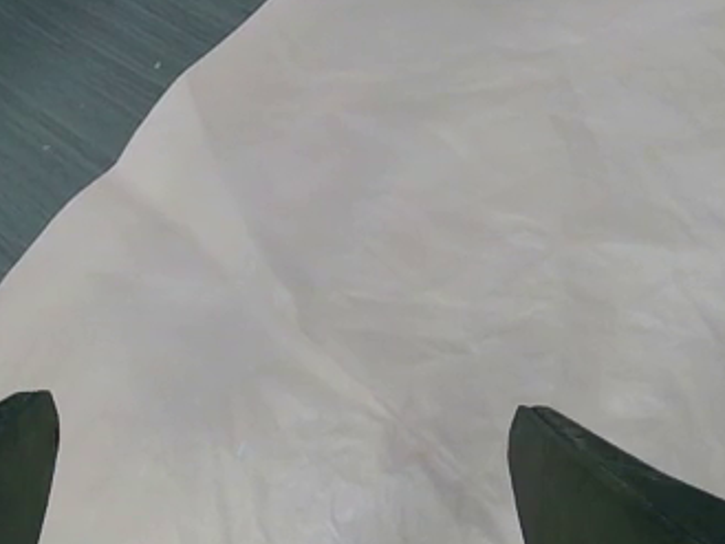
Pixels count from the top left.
quick check: the spot at pixel x=305, y=161 or the spot at pixel x=540, y=481 closer to cam? Format: JSON
=> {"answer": "spot at pixel x=540, y=481"}
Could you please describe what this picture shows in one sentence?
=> A pale, wrinkled sheet of material covers most of a dark, blue-grey streaked surface, with two dark gripper fingers visible at the bottom corners.
distance camera the spot at x=512, y=234
(Unit: centimeters) Format: JSON
=> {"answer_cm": 37.2}
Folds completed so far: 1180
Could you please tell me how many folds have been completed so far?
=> So far, 1180 folds have been completed.
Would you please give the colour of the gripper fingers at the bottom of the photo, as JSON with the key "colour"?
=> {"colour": "dark green"}
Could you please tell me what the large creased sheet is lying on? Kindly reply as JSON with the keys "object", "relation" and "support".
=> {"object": "creased sheet", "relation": "on", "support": "dark streaked surface"}
Compute the depth of the spot at pixel x=417, y=305 in camera coordinates. (Unit: centimeters) Format: JSON
=> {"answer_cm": 37.0}
So is the spot at pixel x=84, y=309 further from the camera than 70 cm, would you say? Format: JSON
=> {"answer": false}
